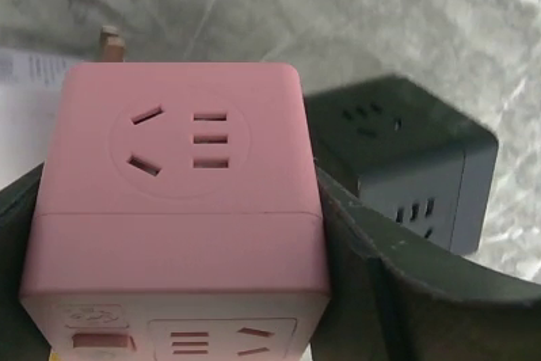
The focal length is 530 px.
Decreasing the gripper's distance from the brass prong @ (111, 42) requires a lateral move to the left.
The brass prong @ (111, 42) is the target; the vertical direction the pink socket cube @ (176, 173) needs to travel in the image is up.
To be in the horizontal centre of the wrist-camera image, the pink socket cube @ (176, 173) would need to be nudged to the right.
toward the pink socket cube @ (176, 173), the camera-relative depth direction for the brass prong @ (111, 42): closer
